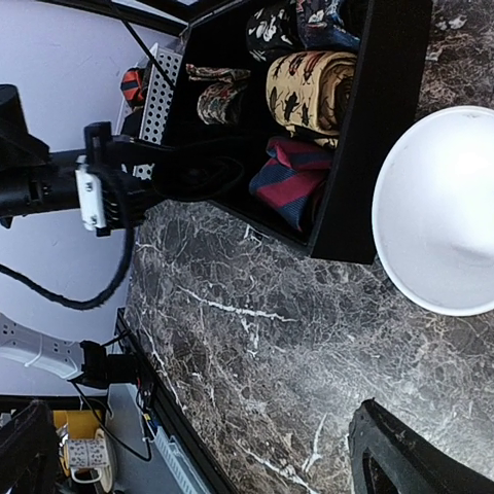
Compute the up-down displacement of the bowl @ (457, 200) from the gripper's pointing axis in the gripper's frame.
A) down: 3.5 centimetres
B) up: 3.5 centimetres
B

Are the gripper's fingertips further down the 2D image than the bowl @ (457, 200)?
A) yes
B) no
A

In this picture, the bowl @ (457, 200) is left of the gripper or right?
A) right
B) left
A

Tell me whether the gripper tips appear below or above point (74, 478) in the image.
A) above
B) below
A

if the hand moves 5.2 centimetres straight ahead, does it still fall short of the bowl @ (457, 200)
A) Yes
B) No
A

